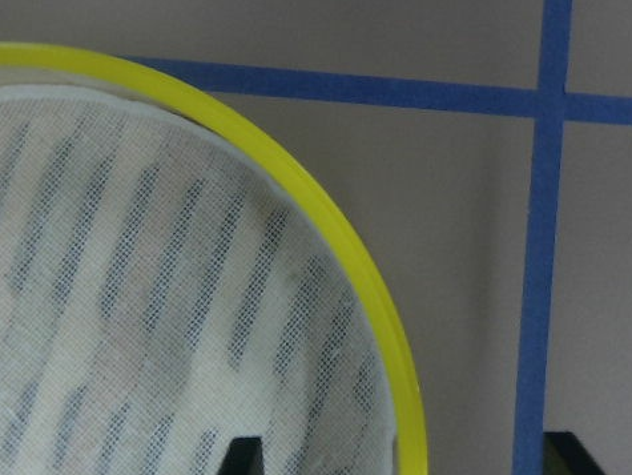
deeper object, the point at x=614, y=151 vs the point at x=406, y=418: The point at x=614, y=151.
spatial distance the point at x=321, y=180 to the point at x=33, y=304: 9.9 cm.
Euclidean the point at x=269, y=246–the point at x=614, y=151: 12.5 cm.
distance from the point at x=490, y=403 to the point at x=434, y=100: 10.8 cm.
